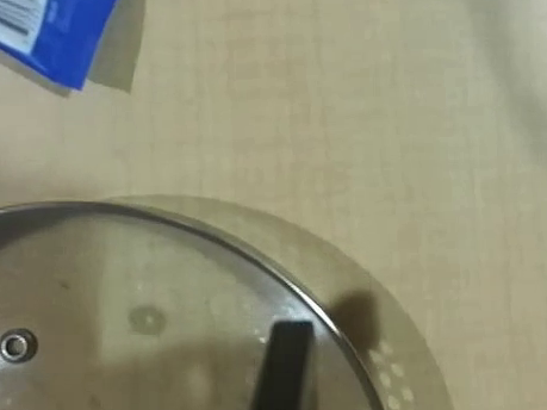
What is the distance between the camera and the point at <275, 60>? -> 30.1 centimeters
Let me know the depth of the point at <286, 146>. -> 30.5 centimeters
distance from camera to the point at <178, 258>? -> 31.1 centimeters
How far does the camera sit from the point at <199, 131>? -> 30.7 centimeters
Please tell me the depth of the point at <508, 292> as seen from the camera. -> 30.5 centimeters
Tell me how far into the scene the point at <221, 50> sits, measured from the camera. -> 30.2 centimeters
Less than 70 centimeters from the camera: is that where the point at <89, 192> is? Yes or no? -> yes
